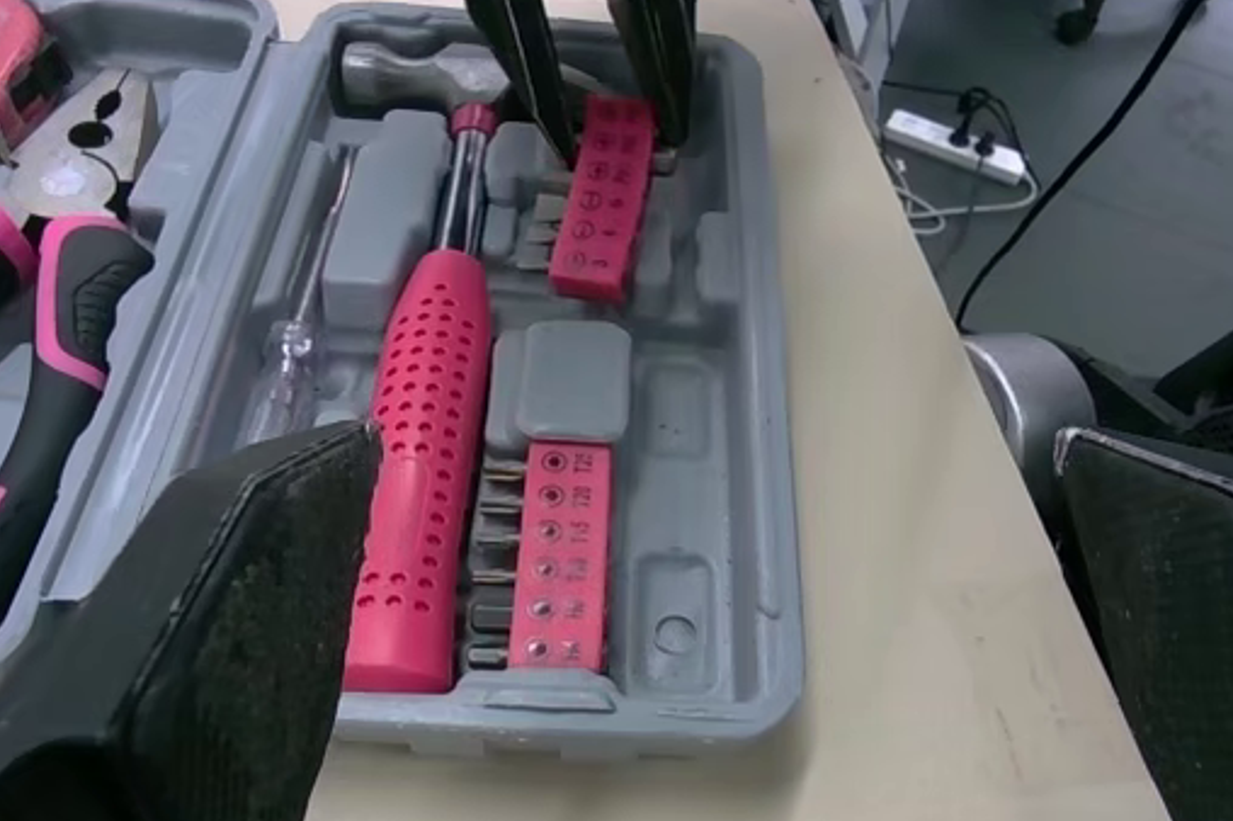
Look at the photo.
Prompt: Determine whether the pink bit strip is narrower than 3 cm. Answer yes or no.
Response: Yes.

Prompt: From this vantage point, how far off is the pink bit strip?
Response: That's 17.7 cm.

